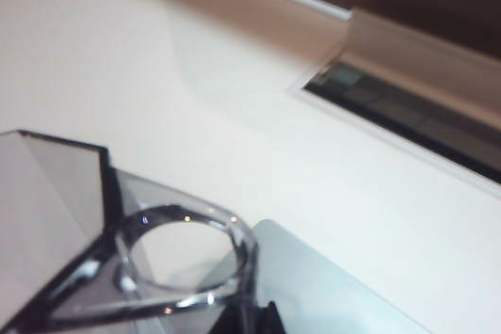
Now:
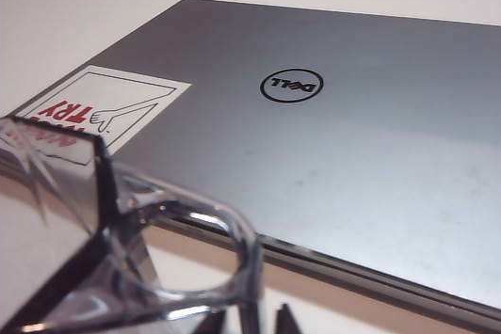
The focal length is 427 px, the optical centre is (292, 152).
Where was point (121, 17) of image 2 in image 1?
[201, 191]
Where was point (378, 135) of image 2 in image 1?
out of view
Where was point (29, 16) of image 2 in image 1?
[116, 152]
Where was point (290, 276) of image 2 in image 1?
out of view
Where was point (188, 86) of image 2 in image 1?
out of view
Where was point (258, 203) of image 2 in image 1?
out of view
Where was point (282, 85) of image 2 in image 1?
out of view
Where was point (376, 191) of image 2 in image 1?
out of view
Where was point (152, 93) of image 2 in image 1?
out of view
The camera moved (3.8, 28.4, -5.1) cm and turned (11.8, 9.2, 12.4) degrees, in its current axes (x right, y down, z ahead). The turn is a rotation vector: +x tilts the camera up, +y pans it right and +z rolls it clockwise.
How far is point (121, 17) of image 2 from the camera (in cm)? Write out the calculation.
Match in image 1: (201, 191)
Lens distortion: small
Without the rotation = (201, 191) rotated by (-11.8, -9.2, -12.4) degrees = (142, 315)
Parallax in y = 315 - 17 = 298 px
Pixels from centre = 315 - 152 = 163 px
Depth = (focal length * move down - pixels from centre * move ahead) / parallax = (427 * 28.4 - 163 * (-5.1)) / 298 = (12126.8 - (-831.3)) / 298 = 12958.1 / 298 = 43.5 cm
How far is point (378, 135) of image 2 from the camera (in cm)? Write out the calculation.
Match in image 1: out of view, so can't triangulate
Estimated depth ~ 22.6 cm
